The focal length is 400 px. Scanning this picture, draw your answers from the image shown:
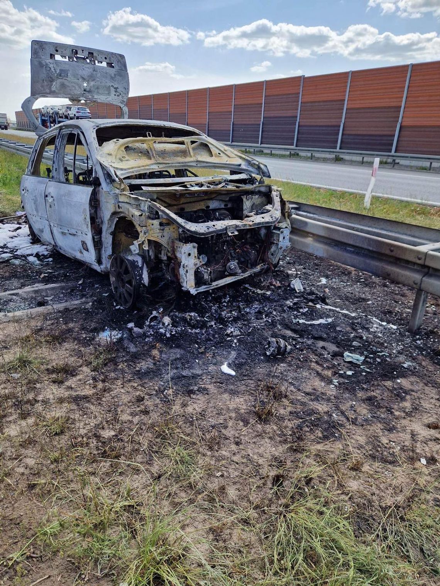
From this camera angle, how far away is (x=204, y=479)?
89.7 inches

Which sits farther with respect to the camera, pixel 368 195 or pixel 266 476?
pixel 368 195

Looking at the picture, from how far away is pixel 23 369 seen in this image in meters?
3.29

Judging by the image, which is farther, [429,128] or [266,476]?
[429,128]

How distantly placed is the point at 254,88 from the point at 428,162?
711 inches

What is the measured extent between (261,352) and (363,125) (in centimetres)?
2460

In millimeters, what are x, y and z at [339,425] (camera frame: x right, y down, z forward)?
(818, 905, 2719)

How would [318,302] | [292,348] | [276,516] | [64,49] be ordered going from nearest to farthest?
[276,516], [292,348], [318,302], [64,49]

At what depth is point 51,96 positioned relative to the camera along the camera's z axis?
319 inches

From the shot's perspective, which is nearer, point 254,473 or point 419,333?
point 254,473

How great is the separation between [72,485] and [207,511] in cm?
76

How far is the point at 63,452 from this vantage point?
242 centimetres

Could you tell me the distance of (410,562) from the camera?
1.84m

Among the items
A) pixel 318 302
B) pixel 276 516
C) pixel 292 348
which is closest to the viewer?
pixel 276 516

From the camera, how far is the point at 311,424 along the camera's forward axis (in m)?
2.72

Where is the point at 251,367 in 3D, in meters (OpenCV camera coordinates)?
(0.27, 0.64, 3.40)

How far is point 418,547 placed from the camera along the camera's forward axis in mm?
1905

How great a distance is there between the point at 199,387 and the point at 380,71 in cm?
2592

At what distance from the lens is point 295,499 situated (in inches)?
84.5

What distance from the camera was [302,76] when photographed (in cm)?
2764

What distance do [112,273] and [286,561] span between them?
3201 millimetres

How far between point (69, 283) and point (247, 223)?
8.14ft

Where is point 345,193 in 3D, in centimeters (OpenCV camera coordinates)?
(311, -248, 985)
